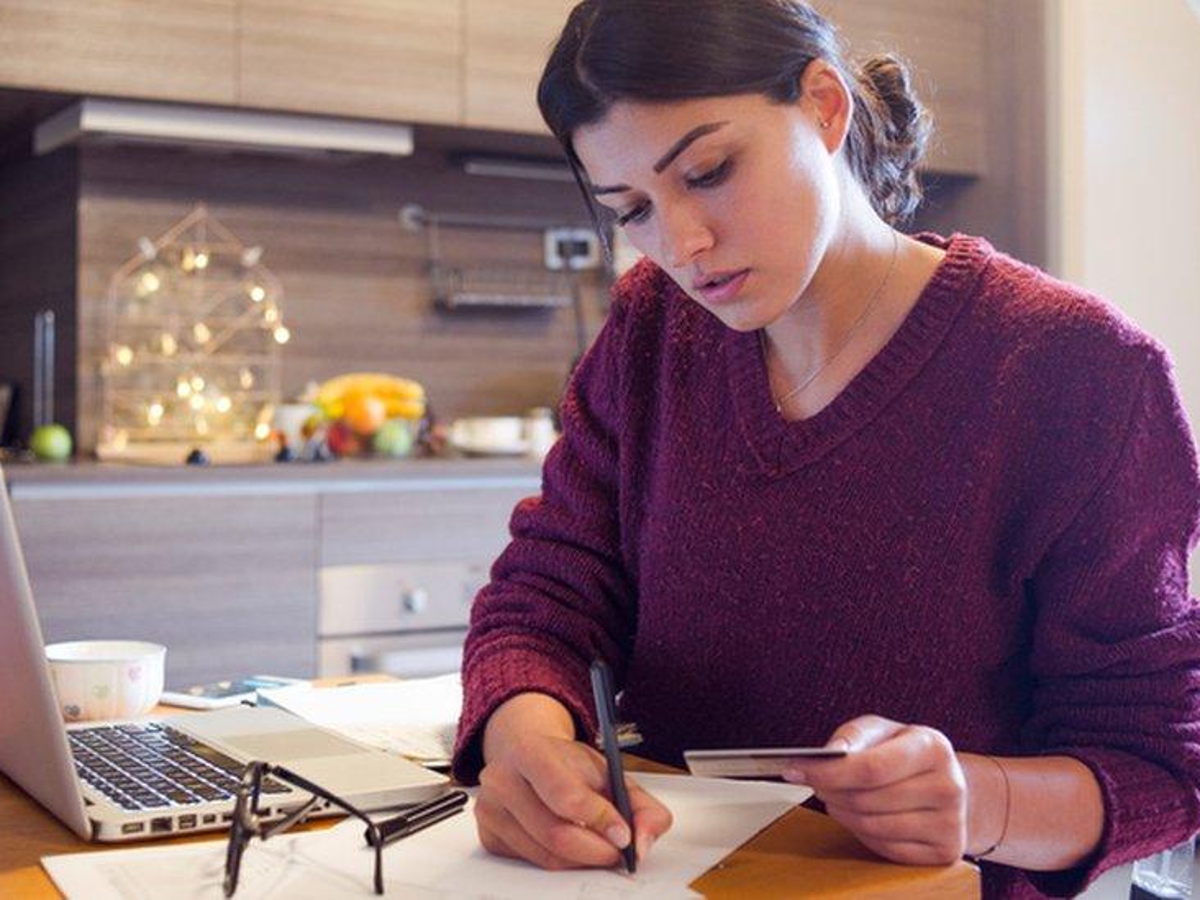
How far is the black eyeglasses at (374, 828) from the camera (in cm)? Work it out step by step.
Opposite edges: (239, 780), (463, 811)
Actual size ≈ 13.9 cm
Apparent size = √((463 − 239)² + (811 − 780)²) = 226 px
Focal length ≈ 1670 px
Depth = focal length × actual size ÷ apparent size = 1670 × 13.9 ÷ 226 = 102.7 cm
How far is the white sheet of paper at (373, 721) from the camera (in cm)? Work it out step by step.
Opposite edges: (257, 700), (462, 686)
Actual size ≈ 17.8 cm
Apparent size = √((462 − 257)² + (700 − 686)²) = 205 px
Depth = focal length × actual size ÷ apparent size = 1670 × 17.8 ÷ 205 = 145.0 cm
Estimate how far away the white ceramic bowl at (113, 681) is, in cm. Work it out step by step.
Opposite edges: (49, 675), (165, 675)
Actual size ≈ 9.9 cm
Apparent size = 165 − 49 = 116 px
Depth = focal length × actual size ÷ apparent size = 1670 × 9.9 ÷ 116 = 142.5 cm
